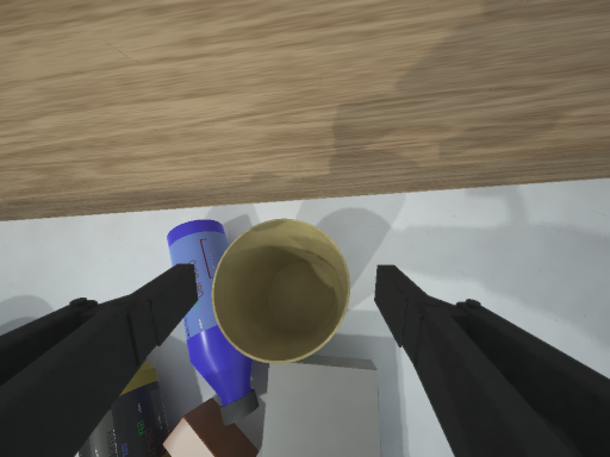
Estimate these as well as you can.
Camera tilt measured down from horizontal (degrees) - 68°
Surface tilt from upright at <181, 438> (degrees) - 90°
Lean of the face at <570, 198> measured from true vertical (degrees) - 90°
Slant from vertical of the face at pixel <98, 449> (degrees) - 83°
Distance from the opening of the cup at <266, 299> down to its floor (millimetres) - 100 mm
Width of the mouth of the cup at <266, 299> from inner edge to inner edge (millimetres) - 93 mm
